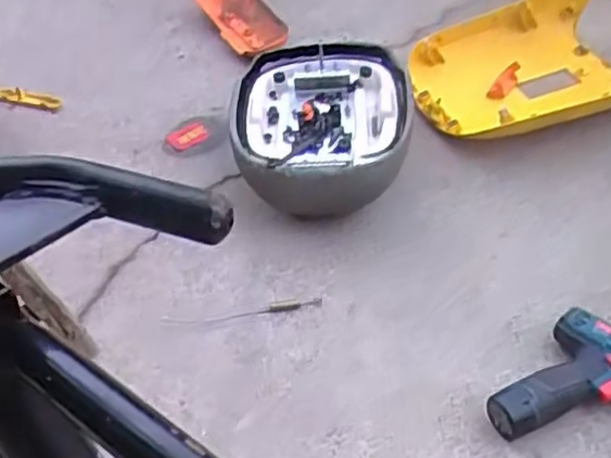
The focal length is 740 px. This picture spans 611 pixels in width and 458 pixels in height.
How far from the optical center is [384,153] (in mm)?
1035

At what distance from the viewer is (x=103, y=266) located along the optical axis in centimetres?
104.3

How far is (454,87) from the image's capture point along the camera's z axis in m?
1.231

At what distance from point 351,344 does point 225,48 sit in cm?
76.2

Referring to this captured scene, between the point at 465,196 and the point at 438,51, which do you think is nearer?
the point at 465,196

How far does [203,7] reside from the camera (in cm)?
155.9

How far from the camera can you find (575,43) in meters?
1.286

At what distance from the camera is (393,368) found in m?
0.889

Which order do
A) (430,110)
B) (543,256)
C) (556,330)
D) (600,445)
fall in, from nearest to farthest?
(600,445) → (556,330) → (543,256) → (430,110)

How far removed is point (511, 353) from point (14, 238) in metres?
0.743

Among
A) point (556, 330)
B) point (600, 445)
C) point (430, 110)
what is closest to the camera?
point (600, 445)

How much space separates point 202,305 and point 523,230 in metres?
0.452

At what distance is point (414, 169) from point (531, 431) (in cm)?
44.6

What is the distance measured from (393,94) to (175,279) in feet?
1.445

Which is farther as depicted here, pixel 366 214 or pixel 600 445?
pixel 366 214

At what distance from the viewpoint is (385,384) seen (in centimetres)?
87.4

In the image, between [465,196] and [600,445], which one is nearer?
[600,445]

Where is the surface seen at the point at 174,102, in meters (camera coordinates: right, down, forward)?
(-0.223, -0.215, 1.247)

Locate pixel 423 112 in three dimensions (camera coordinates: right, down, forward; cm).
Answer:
(19.0, -18.7, 118.7)

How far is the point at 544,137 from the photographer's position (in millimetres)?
1126

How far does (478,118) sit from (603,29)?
0.380 meters

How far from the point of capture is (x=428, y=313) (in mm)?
941

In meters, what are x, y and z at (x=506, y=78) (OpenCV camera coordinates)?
(0.333, -0.250, 1.233)
